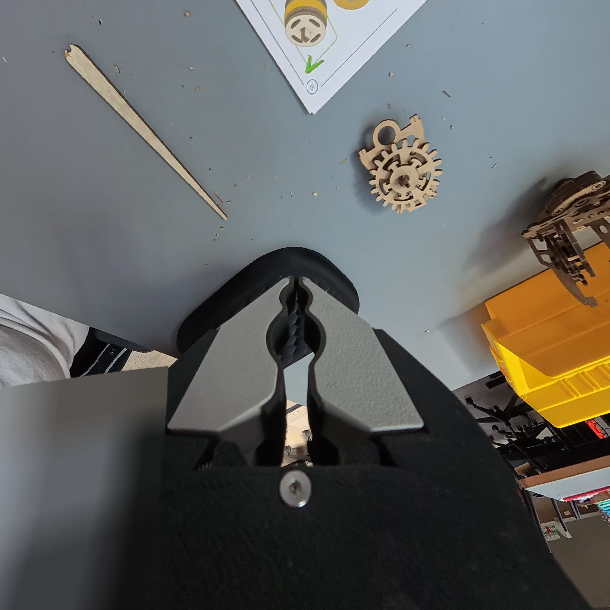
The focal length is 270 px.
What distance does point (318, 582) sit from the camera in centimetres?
4.0

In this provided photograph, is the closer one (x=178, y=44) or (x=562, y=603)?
(x=562, y=603)

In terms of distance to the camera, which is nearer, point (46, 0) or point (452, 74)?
point (46, 0)

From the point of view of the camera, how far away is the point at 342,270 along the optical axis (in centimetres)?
24.5

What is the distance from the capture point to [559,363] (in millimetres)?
236

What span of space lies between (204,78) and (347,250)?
14.7cm

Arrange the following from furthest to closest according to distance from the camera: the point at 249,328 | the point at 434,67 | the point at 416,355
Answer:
the point at 416,355, the point at 434,67, the point at 249,328

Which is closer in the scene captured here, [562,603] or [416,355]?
[562,603]

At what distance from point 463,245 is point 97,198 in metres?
0.290

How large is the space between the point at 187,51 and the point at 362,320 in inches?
6.13

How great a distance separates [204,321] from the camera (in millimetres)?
239

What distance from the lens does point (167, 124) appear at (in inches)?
5.83

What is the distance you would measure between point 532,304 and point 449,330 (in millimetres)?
89

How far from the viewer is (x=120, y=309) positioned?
236 mm

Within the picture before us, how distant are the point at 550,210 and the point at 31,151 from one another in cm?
34.7

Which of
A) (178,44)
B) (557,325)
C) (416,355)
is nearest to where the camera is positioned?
(178,44)

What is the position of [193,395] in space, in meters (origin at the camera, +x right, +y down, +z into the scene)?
(-0.030, 0.024, 0.072)

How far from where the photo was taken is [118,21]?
0.389ft

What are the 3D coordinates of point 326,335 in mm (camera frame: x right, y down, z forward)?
(7, 10, 94)

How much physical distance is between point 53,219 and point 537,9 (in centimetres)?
30.6

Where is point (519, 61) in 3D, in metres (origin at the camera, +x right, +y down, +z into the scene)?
(0.124, -0.141, 0.154)

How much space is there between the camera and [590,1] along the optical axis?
14.1 cm

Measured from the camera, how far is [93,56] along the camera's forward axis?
125 millimetres
